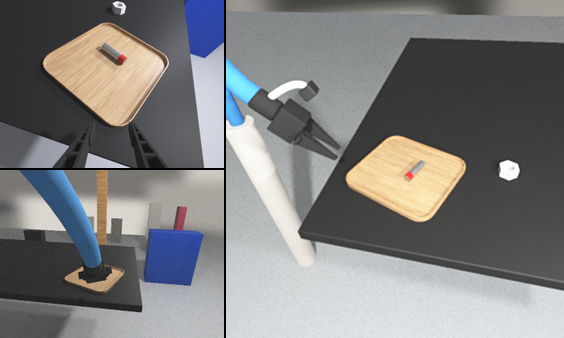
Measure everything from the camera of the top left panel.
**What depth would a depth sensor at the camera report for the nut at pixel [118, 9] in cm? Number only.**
36.1

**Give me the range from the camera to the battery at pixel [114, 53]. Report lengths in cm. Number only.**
25.3

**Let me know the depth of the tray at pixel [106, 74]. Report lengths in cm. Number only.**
24.0

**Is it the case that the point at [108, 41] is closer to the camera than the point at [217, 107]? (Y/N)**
Y.

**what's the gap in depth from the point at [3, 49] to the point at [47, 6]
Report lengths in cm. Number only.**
10.2

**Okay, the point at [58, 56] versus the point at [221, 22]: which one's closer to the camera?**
point at [58, 56]

